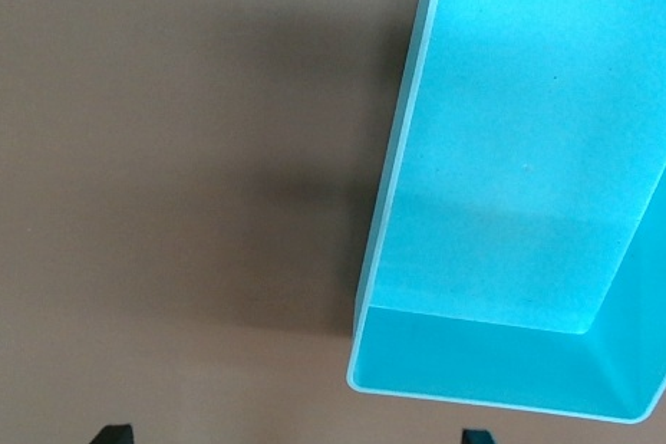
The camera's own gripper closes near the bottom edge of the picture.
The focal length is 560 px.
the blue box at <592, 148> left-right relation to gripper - Right.
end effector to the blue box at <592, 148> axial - 27.7 centimetres.
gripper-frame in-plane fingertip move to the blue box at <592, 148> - Right 20.9 centimetres, up 10.0 centimetres.
